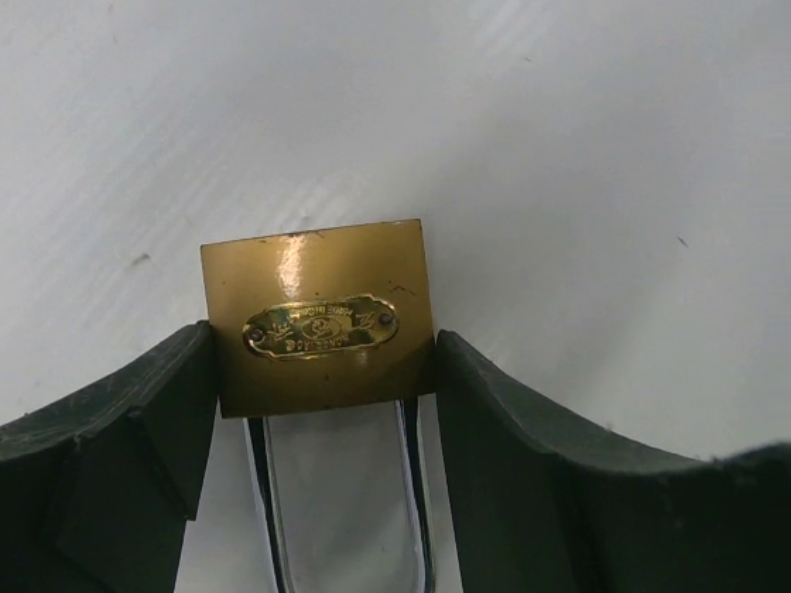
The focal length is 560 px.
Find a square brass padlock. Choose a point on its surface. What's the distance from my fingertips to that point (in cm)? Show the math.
Where the fingertips would meet: pixel (328, 338), depth ≈ 15.0 cm
Square brass padlock: pixel (321, 321), depth ≈ 13.7 cm
Forward = object depth - fingertip depth = 13.7 - 15.0 = -1.3 cm
Right of the fingertips ≈ -0.1 cm
Down from the fingertips ≈ -0.6 cm
Total distance = √(forward² + right² + down²) = √((-1.3)² + (-0.1)² + (-0.6)²) = 1.4 cm
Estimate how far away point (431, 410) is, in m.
0.16
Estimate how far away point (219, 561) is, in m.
0.16
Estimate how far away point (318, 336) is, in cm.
13.7
